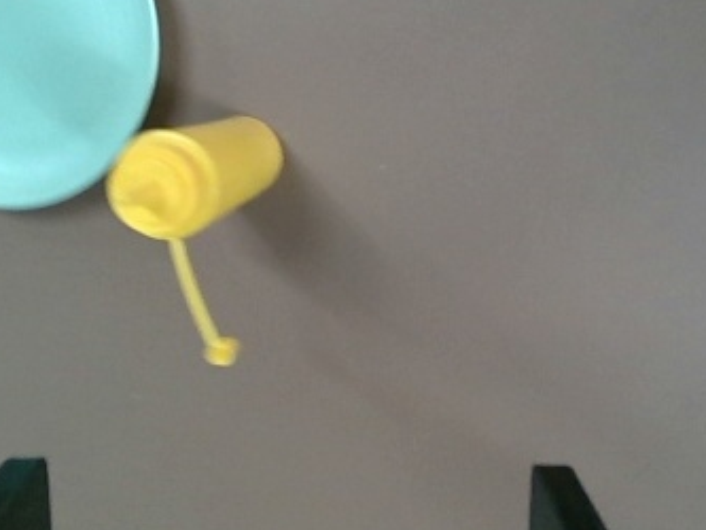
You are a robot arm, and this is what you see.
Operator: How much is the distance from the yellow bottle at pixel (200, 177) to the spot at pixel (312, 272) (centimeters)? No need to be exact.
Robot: 16 cm
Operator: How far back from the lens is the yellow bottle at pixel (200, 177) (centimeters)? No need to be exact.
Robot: 35 cm
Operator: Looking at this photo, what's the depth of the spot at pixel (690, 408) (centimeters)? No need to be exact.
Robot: 48 cm
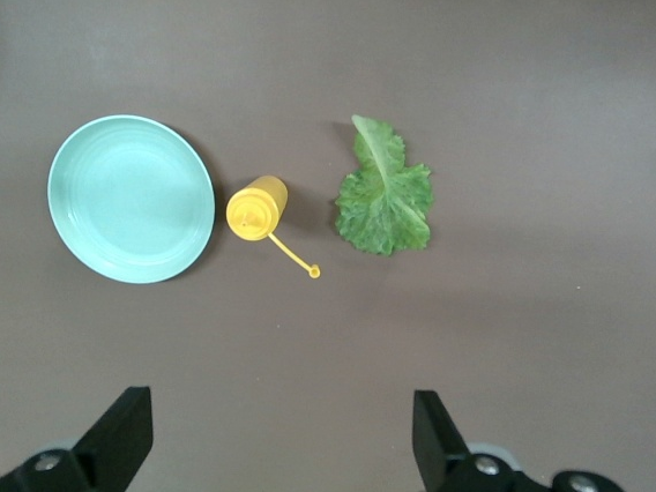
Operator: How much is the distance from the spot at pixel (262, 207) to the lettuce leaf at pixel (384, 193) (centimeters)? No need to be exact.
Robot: 17 cm
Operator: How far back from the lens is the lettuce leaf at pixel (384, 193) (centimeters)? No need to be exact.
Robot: 51 cm
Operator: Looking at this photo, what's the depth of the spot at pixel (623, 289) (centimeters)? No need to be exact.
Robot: 56 cm
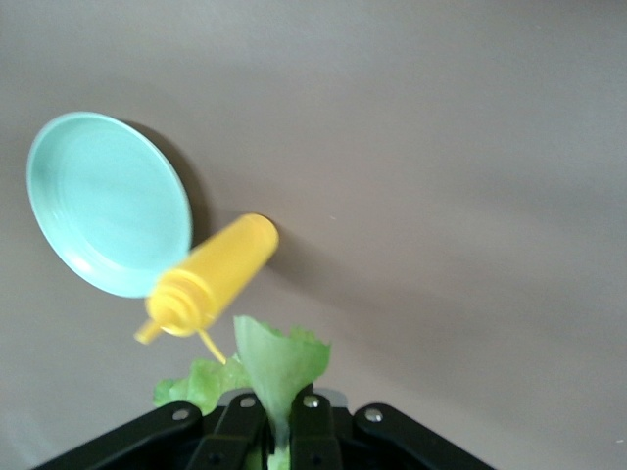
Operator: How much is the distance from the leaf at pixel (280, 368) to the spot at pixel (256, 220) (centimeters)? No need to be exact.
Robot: 24 cm
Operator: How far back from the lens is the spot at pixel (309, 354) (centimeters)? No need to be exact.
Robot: 14 cm
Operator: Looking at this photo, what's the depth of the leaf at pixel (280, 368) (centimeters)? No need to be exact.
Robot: 13 cm
